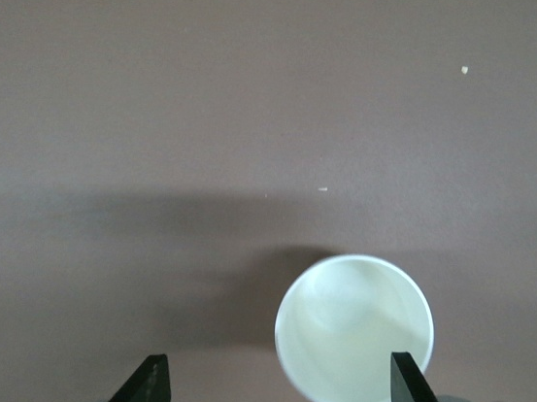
After a 0.07 metres push forward along its pointing axis, is the end effector still shy of the white cup at (354, 310)?
yes
Identify whether the white cup at (354, 310) is left or right of the gripper in the image.
Right.
